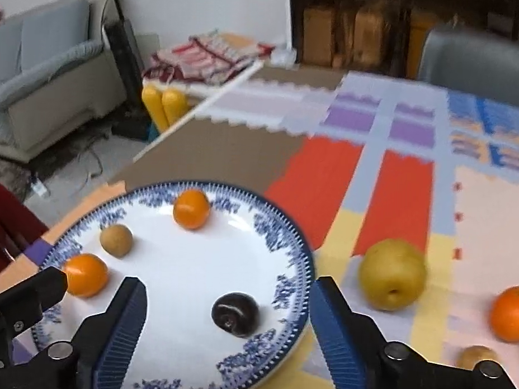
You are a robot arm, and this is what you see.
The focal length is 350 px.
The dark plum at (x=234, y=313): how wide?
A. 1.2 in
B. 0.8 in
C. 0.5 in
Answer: A. 1.2 in
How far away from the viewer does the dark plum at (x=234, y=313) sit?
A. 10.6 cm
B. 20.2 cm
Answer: B. 20.2 cm
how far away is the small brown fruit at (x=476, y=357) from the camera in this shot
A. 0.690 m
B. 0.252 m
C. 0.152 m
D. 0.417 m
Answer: C. 0.152 m
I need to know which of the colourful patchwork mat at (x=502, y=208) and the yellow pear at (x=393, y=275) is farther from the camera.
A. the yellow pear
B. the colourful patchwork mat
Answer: B. the colourful patchwork mat
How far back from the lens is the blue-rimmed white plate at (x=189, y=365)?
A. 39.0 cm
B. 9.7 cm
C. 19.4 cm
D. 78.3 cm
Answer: C. 19.4 cm
